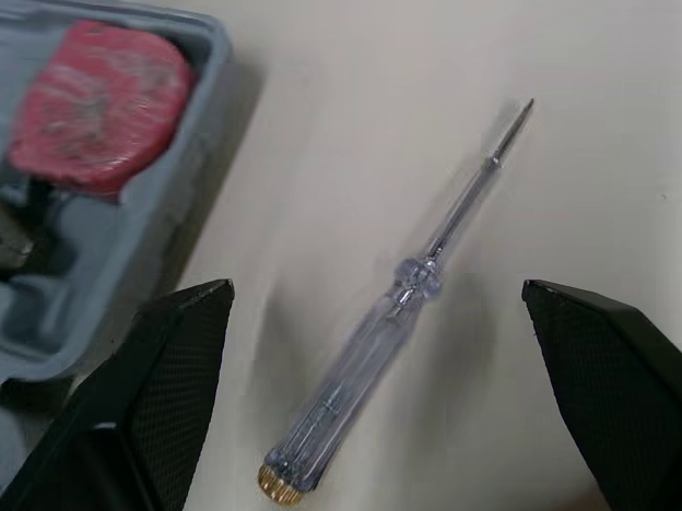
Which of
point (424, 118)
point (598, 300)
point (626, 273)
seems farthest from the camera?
point (424, 118)

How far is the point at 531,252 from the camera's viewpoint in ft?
0.367

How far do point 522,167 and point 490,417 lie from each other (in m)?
0.068

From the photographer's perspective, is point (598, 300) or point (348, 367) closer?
point (598, 300)

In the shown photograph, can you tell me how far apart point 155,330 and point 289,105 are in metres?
0.092

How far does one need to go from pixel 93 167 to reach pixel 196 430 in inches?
3.44

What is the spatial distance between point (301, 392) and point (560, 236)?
0.263ft

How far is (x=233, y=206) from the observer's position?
0.130 m

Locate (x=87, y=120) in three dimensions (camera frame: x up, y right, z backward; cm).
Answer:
(4.1, -7.7, -12.9)

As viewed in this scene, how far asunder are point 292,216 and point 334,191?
0.048ft

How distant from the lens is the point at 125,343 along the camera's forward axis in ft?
0.223

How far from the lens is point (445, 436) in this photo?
10.3 cm

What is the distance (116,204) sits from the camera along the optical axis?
13.0 centimetres

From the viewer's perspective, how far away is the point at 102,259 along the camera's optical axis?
12.5 centimetres

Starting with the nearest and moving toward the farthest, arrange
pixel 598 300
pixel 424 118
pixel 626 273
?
pixel 598 300, pixel 626 273, pixel 424 118

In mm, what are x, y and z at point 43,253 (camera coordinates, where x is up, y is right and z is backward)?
(1, -91, -129)

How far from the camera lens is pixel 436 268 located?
0.116 m

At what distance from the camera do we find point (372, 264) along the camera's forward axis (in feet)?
0.391

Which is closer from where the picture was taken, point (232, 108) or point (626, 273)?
point (626, 273)

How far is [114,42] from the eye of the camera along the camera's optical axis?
13.8 centimetres

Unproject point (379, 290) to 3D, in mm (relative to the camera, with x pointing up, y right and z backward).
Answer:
(-10, 11, -117)

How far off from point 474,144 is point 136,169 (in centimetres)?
9.9
